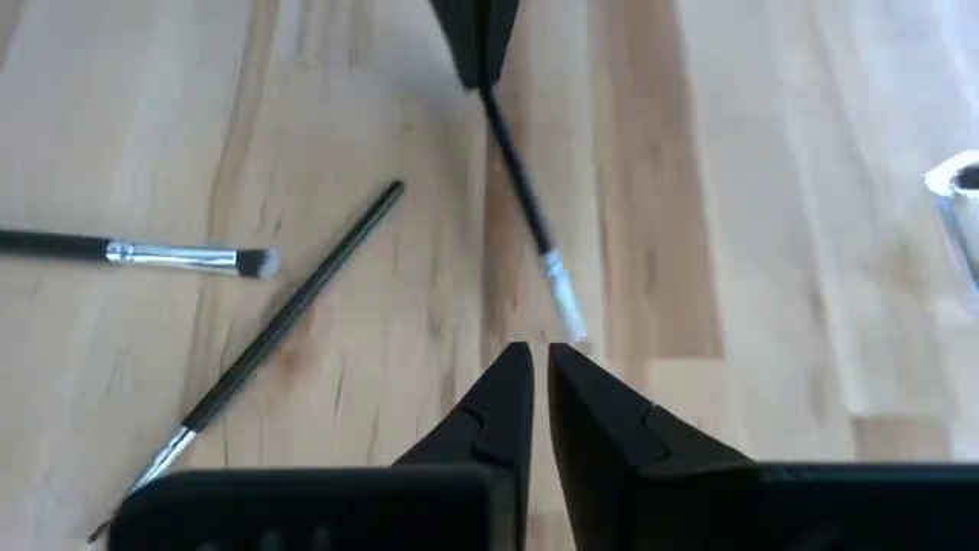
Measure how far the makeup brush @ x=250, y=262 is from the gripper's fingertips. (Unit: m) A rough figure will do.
0.11 m.

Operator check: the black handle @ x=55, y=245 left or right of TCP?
Left.

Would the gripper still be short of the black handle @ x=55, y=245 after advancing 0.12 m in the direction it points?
No.

